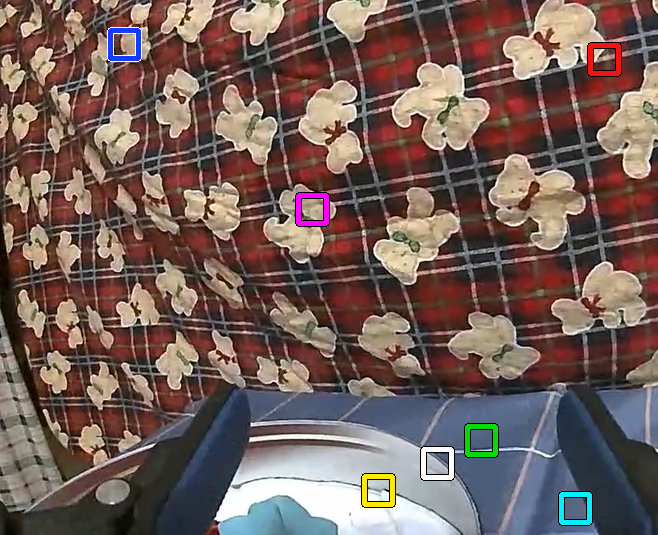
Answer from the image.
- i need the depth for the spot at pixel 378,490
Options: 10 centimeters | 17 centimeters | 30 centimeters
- 30 centimeters
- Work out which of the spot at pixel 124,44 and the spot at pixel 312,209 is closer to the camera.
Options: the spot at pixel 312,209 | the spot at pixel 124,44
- the spot at pixel 312,209
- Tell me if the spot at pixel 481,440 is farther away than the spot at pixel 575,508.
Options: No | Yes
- Yes
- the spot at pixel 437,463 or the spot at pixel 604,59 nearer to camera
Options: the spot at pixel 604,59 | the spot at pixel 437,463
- the spot at pixel 437,463
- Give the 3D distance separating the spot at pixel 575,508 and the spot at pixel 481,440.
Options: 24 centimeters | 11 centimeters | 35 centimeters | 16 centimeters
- 11 centimeters
